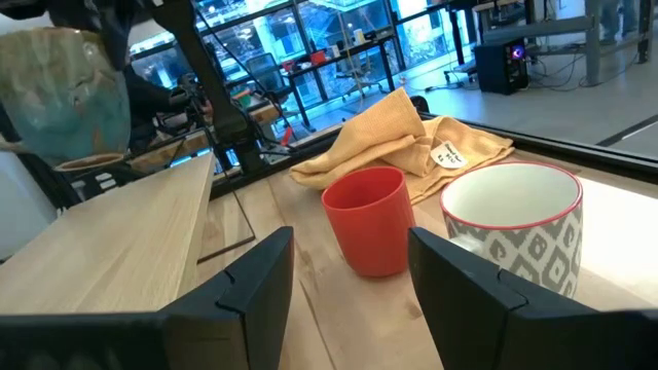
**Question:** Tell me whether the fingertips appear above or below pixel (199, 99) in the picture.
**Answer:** Below.

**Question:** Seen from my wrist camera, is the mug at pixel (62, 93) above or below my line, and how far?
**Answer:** Up by 30mm.

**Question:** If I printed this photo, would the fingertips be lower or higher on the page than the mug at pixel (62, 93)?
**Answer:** Lower.

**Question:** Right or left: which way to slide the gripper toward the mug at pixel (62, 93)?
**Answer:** Left.

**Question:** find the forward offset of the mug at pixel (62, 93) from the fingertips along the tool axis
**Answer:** 209mm.

